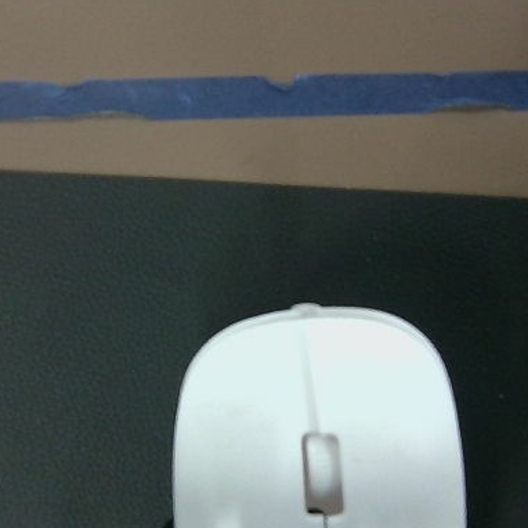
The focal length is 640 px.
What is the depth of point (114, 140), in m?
0.158
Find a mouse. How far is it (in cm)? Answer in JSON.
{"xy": [319, 499], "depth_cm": 12.7}
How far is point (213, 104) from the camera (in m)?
0.158
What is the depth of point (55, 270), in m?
0.161
